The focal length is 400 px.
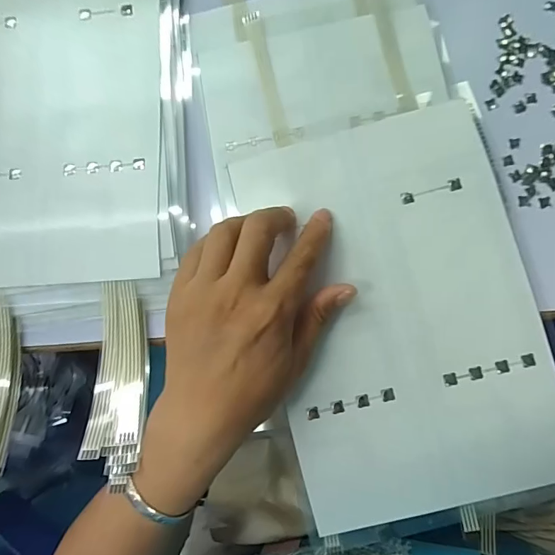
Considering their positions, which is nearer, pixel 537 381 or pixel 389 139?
pixel 537 381

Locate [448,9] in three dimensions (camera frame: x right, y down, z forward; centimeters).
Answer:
(12.4, -19.3, 29.6)

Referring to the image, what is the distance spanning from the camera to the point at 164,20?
305 mm

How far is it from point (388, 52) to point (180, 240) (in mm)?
199

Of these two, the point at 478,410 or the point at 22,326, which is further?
the point at 22,326

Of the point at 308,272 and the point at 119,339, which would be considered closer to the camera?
the point at 308,272

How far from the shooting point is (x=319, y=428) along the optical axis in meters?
0.25

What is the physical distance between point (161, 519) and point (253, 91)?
0.952 feet

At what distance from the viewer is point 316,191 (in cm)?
28.0

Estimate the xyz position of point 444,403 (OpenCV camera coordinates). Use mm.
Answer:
(106, 81, 246)

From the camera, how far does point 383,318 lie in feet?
0.85

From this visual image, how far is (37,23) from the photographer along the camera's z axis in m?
0.31

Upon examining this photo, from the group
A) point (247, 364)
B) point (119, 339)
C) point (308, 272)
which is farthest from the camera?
point (119, 339)

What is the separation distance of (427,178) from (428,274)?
0.215 feet

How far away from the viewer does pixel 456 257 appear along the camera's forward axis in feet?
0.84

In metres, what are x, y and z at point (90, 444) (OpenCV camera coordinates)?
(-0.110, 0.100, 0.234)

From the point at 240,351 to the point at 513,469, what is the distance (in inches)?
7.39

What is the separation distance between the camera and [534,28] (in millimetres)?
285

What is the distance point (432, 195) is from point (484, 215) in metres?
0.04

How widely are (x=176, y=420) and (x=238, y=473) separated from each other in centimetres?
16.1

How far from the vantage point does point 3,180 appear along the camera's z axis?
28.4cm

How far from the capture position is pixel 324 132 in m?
0.29

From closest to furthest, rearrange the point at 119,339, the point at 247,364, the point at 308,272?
the point at 247,364, the point at 308,272, the point at 119,339
